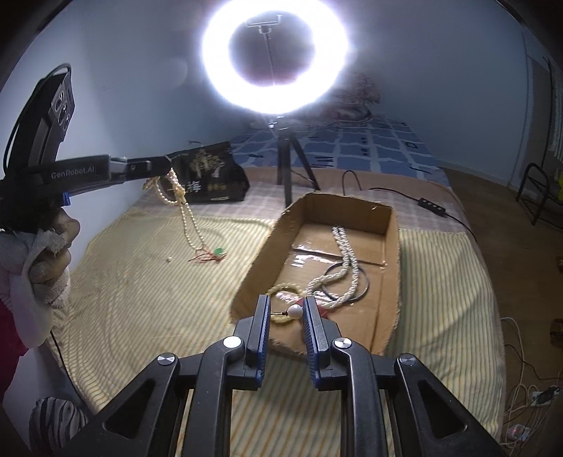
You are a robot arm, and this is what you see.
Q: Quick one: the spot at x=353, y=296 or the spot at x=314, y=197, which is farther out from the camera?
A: the spot at x=314, y=197
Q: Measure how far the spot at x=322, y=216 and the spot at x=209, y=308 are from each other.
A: roughly 25.2 cm
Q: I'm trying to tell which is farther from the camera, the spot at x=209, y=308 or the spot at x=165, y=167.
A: the spot at x=209, y=308
